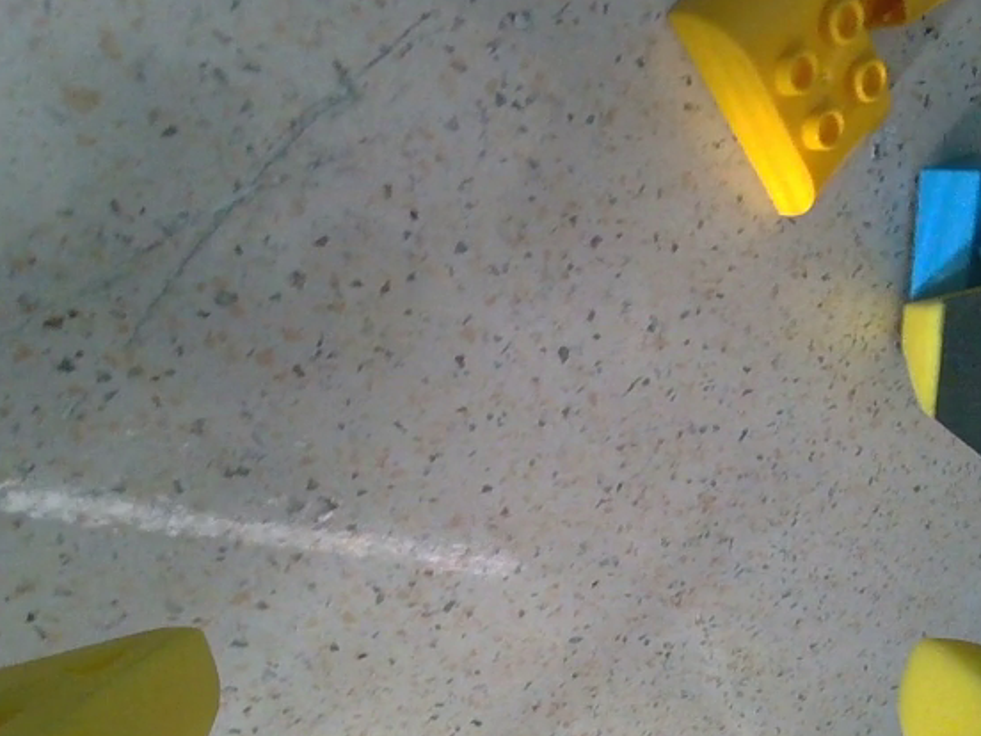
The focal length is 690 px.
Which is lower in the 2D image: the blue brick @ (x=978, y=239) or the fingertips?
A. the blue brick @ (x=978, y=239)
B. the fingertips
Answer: B.
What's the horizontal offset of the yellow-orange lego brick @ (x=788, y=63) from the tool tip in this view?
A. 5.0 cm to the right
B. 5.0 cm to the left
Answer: A.
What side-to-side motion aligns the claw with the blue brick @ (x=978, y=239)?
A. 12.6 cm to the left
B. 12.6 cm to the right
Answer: B.
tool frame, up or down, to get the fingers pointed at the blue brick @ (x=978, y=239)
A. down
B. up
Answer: B.
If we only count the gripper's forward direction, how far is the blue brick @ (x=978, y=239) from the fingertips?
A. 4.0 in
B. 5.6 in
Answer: B.
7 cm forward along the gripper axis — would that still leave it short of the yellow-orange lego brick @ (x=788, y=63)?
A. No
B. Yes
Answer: B.
